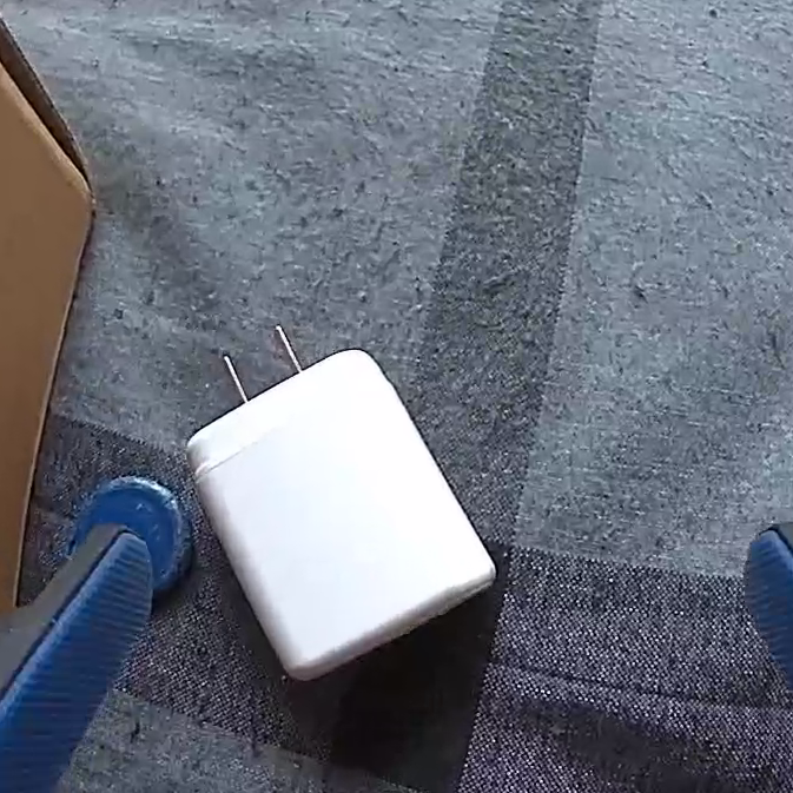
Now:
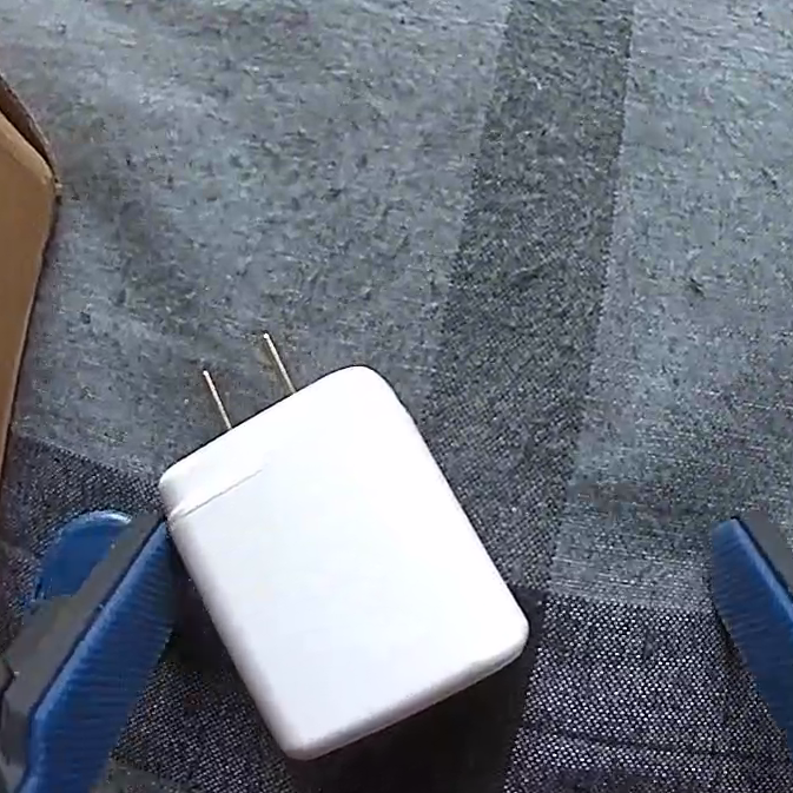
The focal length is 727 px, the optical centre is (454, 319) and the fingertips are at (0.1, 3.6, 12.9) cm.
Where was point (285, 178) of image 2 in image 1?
[295, 200]
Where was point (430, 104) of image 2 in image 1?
[419, 140]
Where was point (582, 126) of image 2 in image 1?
[546, 160]
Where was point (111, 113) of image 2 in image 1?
[142, 140]
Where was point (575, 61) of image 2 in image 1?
[542, 105]
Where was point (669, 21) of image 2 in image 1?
[624, 70]
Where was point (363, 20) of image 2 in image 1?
[362, 67]
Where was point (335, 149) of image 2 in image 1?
[337, 176]
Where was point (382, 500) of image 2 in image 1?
[373, 457]
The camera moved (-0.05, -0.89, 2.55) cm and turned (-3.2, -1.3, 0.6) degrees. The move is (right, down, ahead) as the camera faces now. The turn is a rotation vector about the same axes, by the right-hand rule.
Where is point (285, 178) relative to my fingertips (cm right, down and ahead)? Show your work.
Match in image 1: (295, 200)
Lens distortion: small
Without the rotation = (295, 200) rotated by (3.2, 1.3, -0.6) degrees = (309, 160)
Parallax in x = 309 - 285 = 24 px
Pixels from centre = 309 - 454 = -145 px
Depth = (focal length × move right - pixels from centre × move ahead) / parallax = (727 × (-0.05) - (-145) × 2.55) / 24 = (-36.35 - (-369.75)) / 24 = 333.4 / 24 = 13.9 cm
Right of the camera = (x - centre x) × depth / focal length = (285 - 454) × 13.9 / 727 = -3.2 cm
Down from the camera = (y - centre y) × depth / focal length = (178 - 319) × 13.9 / 727 = -2.7 cm
Offset = (right, down, depth) - fingertips = (-3.2, -2.7, 13.9) - (0.1, 3.6, 12.9) = (-3.3, -6.3, 1.0) cm
Would closing now pinch that exact spot? no
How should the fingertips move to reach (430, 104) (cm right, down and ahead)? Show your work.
Match in image 1: (419, 140)
Lens distortion: small
Without the rotation = (419, 140) rotated by (3.2, 1.3, -0.6) degrees = (433, 97)
Parallax in y = 97 - 104 = -7 px, too small to triangulate
Depth ≈ 14.4 cm
Right of the camera = (x - centre x) × depth / focal length = (430 - 454) × 14.4 / 727 = -0.5 cm
Down from the camera = (y - centre y) × depth / focal length = (104 - 319) × 14.4 / 727 = -4.3 cm
Offset = (right, down, depth) - fingertips = (-0.5, -4.3, 14.4) - (0.1, 3.6, 12.9) = (-0.6, -7.9, 1.5) cm
Would closing now pinch that exact spot? no
